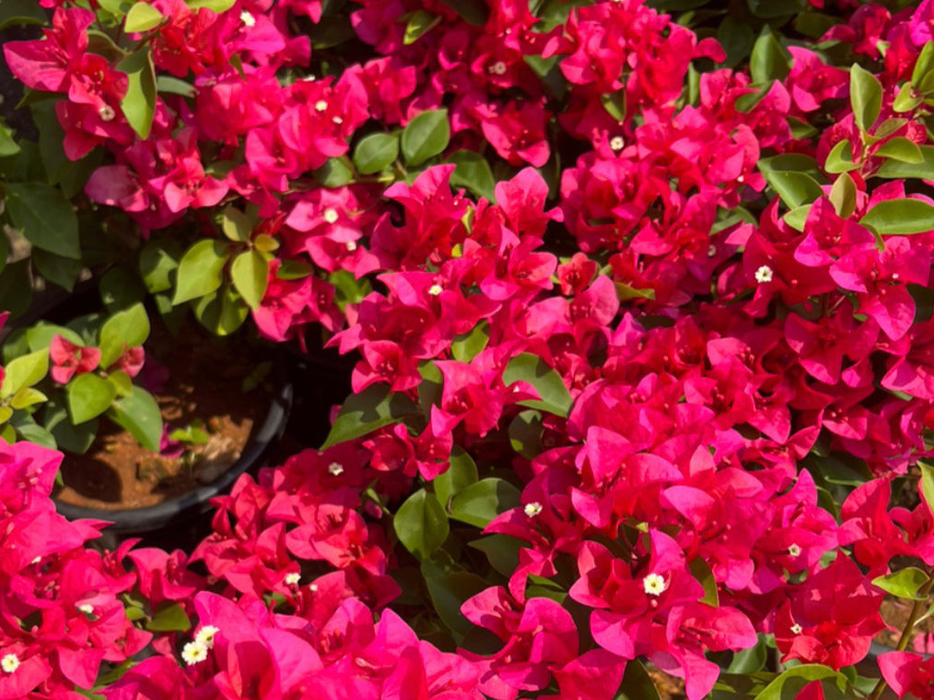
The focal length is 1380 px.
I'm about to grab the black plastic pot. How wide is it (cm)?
20.9 cm
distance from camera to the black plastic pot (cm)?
104.5 cm
